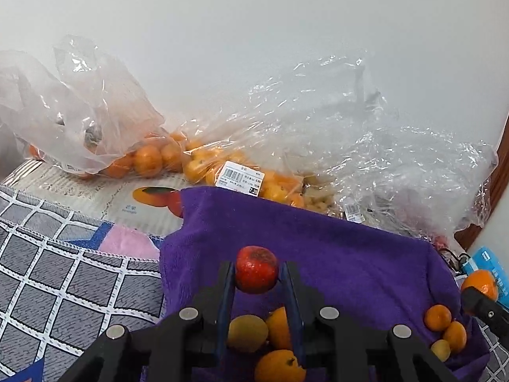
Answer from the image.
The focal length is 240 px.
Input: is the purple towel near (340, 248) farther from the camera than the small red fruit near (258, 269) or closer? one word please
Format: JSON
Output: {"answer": "farther"}
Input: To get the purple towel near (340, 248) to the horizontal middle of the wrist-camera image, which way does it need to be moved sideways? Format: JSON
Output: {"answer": "left"}
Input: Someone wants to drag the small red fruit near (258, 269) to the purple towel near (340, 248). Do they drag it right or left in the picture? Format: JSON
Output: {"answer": "right"}
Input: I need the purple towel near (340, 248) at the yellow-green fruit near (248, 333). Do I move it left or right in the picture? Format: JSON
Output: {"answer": "left"}
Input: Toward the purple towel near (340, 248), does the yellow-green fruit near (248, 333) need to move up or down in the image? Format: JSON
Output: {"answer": "up"}
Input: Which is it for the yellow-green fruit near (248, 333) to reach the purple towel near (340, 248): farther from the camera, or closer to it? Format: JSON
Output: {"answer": "farther"}
